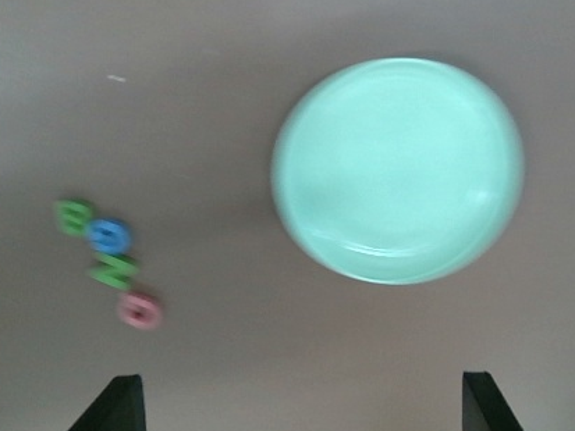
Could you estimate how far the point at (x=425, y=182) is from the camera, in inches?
18.2 in
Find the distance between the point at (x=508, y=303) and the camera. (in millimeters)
504 mm
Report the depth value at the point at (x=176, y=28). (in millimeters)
433 mm
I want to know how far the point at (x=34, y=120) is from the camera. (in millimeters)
470 mm
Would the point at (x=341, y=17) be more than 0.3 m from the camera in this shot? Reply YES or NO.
YES
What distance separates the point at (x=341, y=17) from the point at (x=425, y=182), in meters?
0.157 m
